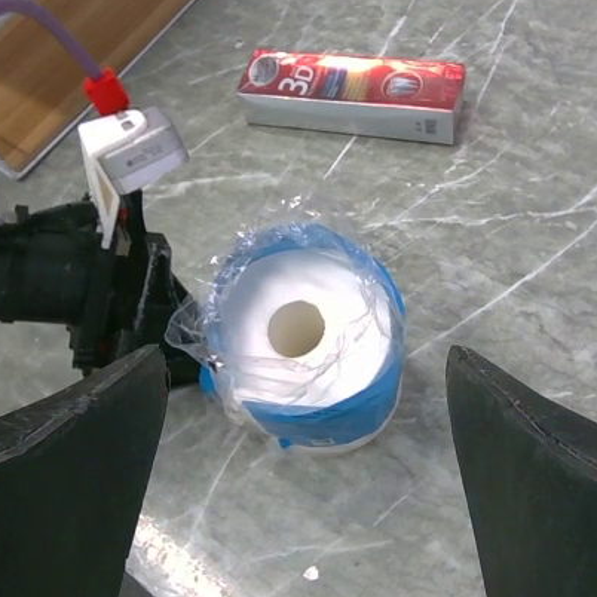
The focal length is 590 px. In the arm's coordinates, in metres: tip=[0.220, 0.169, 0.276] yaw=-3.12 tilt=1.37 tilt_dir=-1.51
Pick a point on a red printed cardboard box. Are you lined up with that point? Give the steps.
Red printed cardboard box: at (404, 98)
Going straight down, the gripper lands at: (396, 505)
Gap right in the picture: about 0.026 m
Gap up in the picture: about 0.313 m
Picture right, in the arm's axes = (cos(yaw), sin(yaw)) = (cos(-3.12), sin(-3.12)) = (-1.000, -0.022)
Picture up, in the arm's axes = (-sin(yaw), cos(yaw)) = (0.022, -1.000)
Move = gap right * picture right + gap up * picture up = 0.026 * (-1.000, -0.022) + 0.313 * (0.022, -1.000) = (-0.019, -0.314) m
Target = tip + move = (0.220, 0.169) + (-0.019, -0.314) = (0.201, -0.145) m
Length of the move = sqrt((-0.019)^2 + (-0.314)^2) = 0.315 m
Lined up (within 0.02 m)? 0.315 >= 0.02, so no
